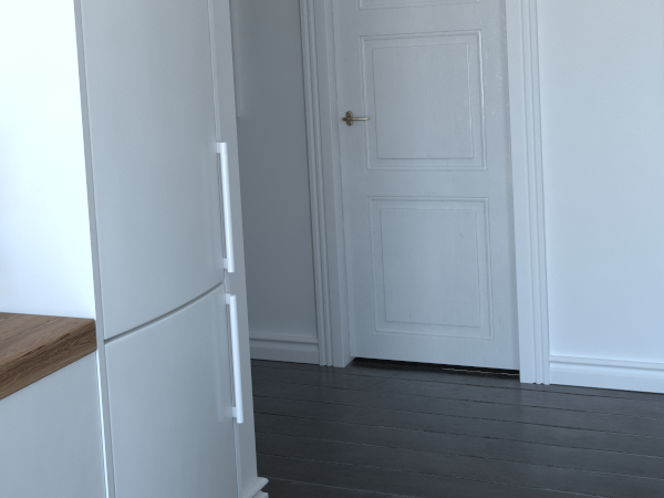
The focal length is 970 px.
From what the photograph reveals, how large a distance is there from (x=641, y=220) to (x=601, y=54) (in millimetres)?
681

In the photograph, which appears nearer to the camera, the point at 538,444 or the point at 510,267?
the point at 538,444

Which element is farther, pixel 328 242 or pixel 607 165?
pixel 328 242

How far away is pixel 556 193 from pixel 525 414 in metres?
0.89

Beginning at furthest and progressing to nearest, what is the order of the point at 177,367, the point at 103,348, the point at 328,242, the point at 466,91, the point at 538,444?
the point at 328,242 > the point at 466,91 > the point at 538,444 > the point at 177,367 > the point at 103,348

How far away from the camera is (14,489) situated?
6.59 ft

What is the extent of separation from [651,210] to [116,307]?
95.0 inches

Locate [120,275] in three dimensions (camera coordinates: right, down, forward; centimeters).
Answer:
(-49, 6, 228)

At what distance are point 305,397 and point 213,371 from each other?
60.1 inches

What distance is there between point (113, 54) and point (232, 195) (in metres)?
0.82

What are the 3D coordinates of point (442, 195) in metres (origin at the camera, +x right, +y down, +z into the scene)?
(0.48, -0.24, 4.26)

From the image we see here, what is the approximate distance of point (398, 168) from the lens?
432 cm

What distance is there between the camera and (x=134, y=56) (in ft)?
7.42

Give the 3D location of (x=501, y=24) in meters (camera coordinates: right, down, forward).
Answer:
(0.71, -0.93, 4.00)

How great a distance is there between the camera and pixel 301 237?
14.8 feet

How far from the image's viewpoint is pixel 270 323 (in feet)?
15.3

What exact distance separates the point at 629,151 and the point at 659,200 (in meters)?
0.23

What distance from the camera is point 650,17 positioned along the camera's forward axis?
3732mm

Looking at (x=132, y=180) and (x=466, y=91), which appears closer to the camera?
(x=132, y=180)

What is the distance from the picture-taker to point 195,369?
2593 mm

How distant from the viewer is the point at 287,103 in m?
4.39

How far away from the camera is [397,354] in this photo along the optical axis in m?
4.50

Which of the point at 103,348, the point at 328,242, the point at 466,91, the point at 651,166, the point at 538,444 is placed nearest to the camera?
the point at 103,348
